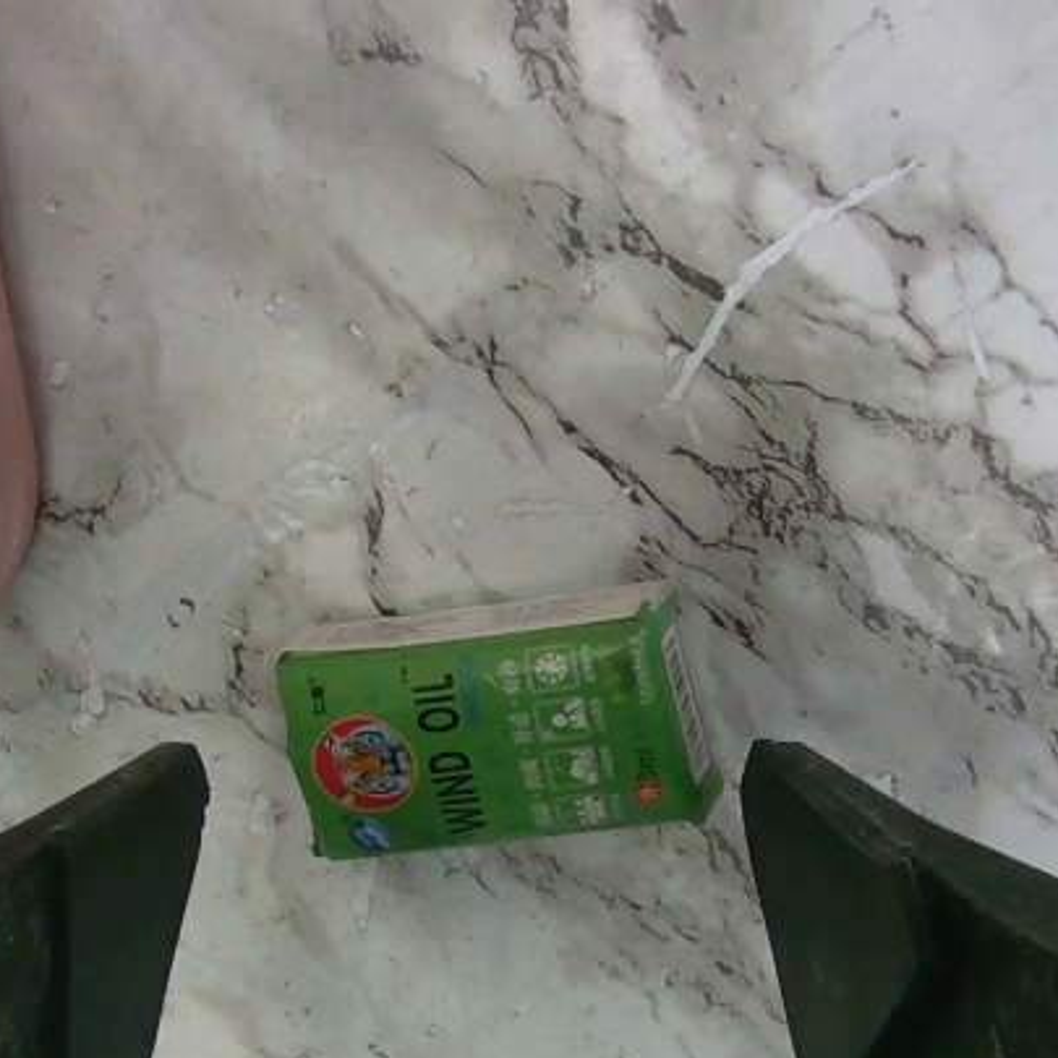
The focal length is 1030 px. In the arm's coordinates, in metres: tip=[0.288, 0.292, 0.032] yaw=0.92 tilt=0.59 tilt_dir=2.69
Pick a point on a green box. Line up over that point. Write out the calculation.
Green box: pixel (518, 719)
Where the gripper would land: (472, 757)
Gap right in the image ≈ 0.008 m
Gap up in the image ≈ 0.008 m
Image right, in the arm's axes = (cos(yaw), sin(yaw)) = (cos(0.92), sin(0.92)) = (0.606, 0.796)
Image up, in the arm's axes = (-sin(yaw), cos(yaw)) = (-0.796, 0.606)
Move = gap right * image right + gap up * image up = 0.008 * (0.606, 0.796) + 0.008 * (-0.796, 0.606) = (-0.002, 0.011) m
Target = tip + move = (0.288, 0.292) + (-0.002, 0.011) = (0.286, 0.303) m
Distance to move = sqrt((-0.002)^2 + 0.011^2) = 0.011 m
Already lined up (within 0.02 m)? 0.011 < 0.02, so yes
